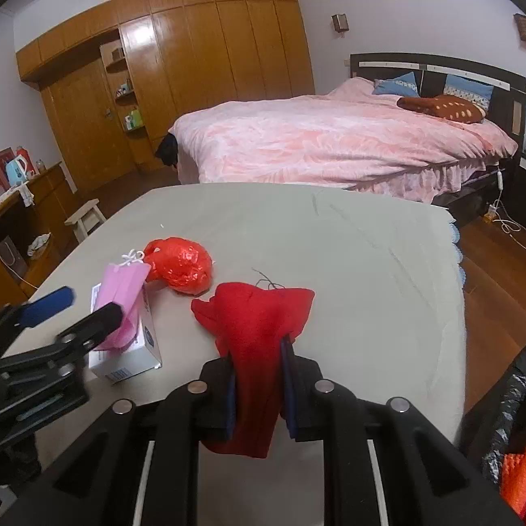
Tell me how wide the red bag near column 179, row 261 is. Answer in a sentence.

Measured across, the red bag near column 179, row 261 comes to 44 mm.

